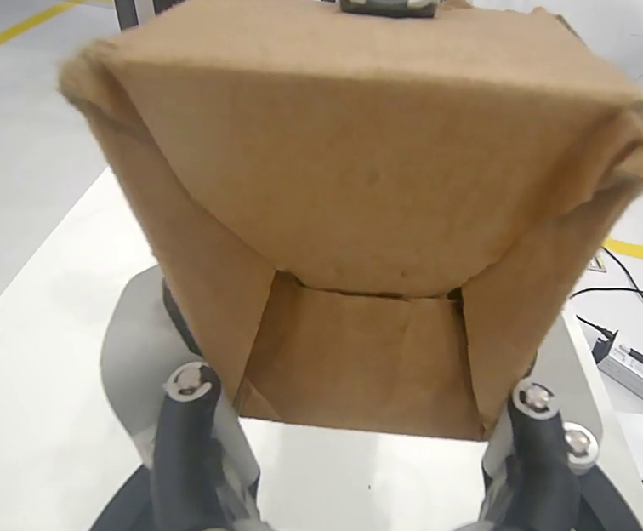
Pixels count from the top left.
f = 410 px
Of point (415, 58) and point (609, 368), which has the smaller depth? point (415, 58)
What's the depth to point (607, 313)? ~52.1 inches
Give a pixel on the carton, and its distance along the optical axis in inches. (360, 174), 2.4 inches
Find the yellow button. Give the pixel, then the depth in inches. The camera can't see the yellow button from here.
